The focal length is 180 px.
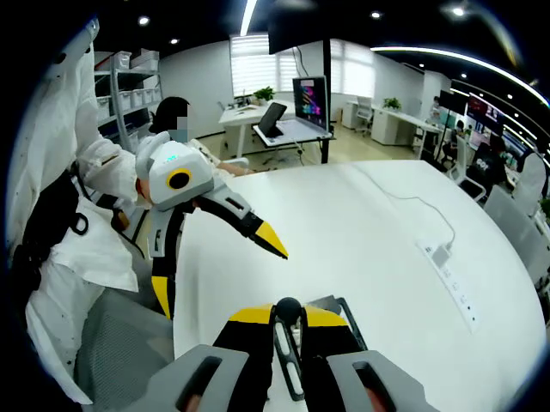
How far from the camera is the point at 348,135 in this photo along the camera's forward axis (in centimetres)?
340.2

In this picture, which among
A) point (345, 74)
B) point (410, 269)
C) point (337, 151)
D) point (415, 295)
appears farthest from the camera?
point (345, 74)

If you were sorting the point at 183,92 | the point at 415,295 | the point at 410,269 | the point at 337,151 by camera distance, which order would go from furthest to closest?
the point at 183,92 → the point at 337,151 → the point at 410,269 → the point at 415,295

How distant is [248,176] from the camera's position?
628mm

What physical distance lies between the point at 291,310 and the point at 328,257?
265 millimetres

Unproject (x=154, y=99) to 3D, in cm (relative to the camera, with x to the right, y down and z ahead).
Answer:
(-179.2, -164.4, 165.7)

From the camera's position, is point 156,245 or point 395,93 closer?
point 156,245

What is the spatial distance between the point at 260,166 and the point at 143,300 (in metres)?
2.23

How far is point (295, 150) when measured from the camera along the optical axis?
2.70 meters

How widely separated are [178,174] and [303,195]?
40.6 cm

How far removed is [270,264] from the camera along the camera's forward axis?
354 mm

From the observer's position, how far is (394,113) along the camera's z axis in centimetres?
249.8

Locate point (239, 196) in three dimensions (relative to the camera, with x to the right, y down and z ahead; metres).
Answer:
(-0.055, -0.026, 0.224)

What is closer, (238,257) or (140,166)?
(140,166)

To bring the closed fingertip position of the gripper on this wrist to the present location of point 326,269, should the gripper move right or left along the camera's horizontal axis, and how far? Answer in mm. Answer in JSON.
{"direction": "right", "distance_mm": 82}

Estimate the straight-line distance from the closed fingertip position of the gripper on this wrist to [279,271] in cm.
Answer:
22.1

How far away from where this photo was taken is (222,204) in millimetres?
211

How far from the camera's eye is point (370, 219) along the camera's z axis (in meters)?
0.44

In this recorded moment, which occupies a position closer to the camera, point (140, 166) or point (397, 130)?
point (140, 166)

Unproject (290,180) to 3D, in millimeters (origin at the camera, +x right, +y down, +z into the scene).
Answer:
(26, -123, 595)

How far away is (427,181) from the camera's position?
23.72 inches

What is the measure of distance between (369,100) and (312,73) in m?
1.47

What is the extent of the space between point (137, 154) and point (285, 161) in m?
2.36

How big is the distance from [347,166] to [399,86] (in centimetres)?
540.8

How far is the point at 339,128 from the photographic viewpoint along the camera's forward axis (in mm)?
3877

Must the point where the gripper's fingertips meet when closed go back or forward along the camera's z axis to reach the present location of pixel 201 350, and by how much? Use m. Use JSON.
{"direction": "back", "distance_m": 0.075}

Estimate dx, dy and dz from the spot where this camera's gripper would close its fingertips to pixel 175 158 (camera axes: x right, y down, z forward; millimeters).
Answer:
(-110, -121, 26)
